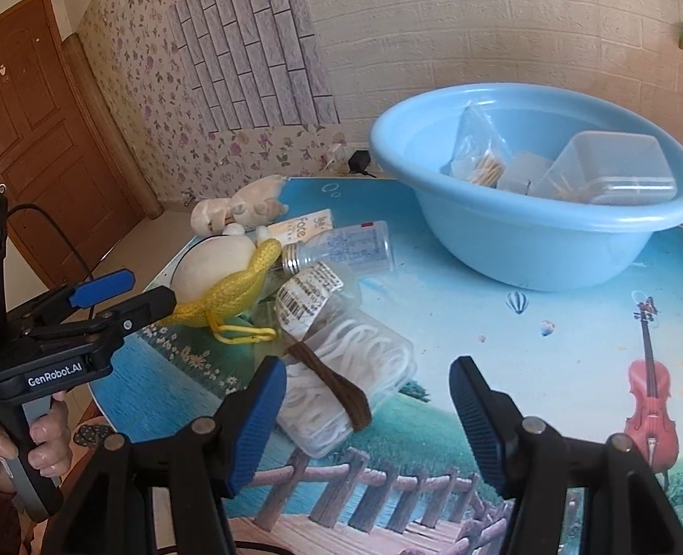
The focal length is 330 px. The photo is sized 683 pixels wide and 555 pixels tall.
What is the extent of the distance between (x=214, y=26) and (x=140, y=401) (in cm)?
111.5

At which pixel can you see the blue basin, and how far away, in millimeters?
(531, 236), 146 millimeters

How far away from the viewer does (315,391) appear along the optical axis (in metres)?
0.155

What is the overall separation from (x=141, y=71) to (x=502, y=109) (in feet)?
5.267

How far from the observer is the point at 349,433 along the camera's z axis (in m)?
0.150

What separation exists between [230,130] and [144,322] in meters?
1.180

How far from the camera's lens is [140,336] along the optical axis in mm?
270

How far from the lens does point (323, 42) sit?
69.4 cm

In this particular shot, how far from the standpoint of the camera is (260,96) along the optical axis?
93.4cm

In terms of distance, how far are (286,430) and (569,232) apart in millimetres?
177

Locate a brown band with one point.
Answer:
(351, 385)

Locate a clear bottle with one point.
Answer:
(346,250)

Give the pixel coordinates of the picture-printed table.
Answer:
[557, 342]

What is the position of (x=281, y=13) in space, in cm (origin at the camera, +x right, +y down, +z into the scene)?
(-18.5, -72.5, 66.8)

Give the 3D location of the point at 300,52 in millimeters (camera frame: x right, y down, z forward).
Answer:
(-128, -627, 749)

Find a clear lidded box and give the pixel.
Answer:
(616, 168)

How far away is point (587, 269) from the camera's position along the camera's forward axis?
0.154 metres

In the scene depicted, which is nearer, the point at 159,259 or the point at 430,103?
the point at 430,103

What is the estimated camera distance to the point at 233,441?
7.2 centimetres

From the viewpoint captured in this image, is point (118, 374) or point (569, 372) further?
point (118, 374)

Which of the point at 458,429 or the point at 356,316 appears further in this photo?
the point at 356,316

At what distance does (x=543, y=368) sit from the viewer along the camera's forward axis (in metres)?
0.156
